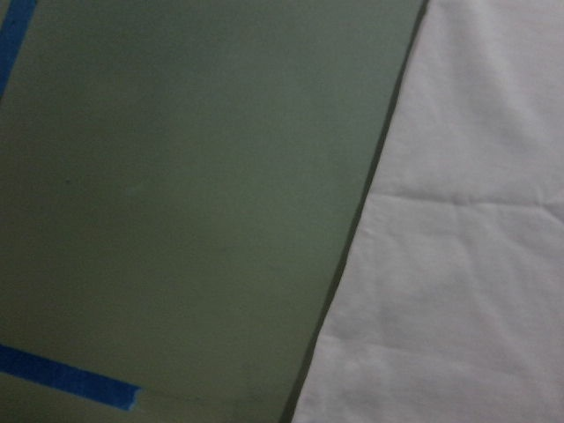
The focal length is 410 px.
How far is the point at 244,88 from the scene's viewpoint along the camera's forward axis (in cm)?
16.5

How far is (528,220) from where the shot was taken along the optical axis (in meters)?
0.166

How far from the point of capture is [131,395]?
15.8cm

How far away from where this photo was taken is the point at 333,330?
0.161m

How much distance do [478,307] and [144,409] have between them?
0.448 feet

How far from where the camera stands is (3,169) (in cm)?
16.1

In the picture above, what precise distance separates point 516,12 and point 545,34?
0.050ft

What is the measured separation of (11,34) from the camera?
16.3 centimetres

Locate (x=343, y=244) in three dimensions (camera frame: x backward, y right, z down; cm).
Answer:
(-16.3, 2.4, 1.2)

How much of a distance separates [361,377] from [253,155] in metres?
0.097

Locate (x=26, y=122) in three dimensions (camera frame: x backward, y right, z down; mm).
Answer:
(-162, -101, -36)

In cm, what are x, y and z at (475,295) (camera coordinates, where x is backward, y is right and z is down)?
(-16.4, 7.7, 3.3)

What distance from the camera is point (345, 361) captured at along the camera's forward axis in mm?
161

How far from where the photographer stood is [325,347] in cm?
16.1

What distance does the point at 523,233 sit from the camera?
16.5 cm

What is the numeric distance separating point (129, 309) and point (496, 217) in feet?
0.494

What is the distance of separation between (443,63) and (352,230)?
0.258 feet

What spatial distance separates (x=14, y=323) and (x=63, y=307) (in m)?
0.020
